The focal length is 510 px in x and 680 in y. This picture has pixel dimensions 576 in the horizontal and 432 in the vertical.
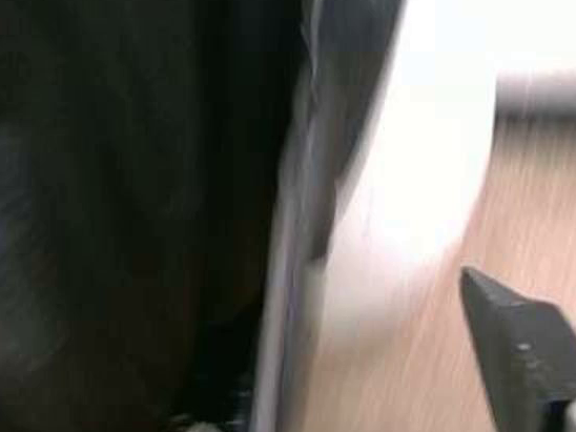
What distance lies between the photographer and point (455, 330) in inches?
17.31

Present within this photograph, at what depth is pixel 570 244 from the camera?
0.46m

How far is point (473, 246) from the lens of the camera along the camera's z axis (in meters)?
0.48

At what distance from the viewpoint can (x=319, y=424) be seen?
432 mm
